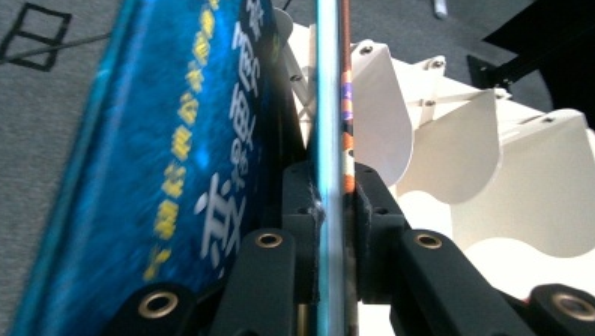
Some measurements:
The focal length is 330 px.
the spot at (480, 29) camera distance (cm) = 192.1
measured depth of the spot at (367, 137) (cm) = 24.2
the spot at (580, 80) rearward offset from the spot at (483, 186) (cm) = 117.3
the spot at (308, 287) depth from viewpoint (cm) = 7.9
